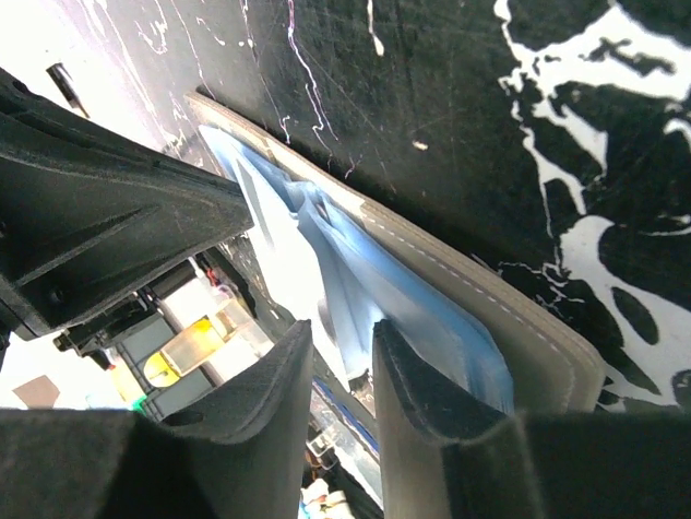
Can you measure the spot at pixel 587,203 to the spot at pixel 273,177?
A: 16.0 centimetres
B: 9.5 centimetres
B

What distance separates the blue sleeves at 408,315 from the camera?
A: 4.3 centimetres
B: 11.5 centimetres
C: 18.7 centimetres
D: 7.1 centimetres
B

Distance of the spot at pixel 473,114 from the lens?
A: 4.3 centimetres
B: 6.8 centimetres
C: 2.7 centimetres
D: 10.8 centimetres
B

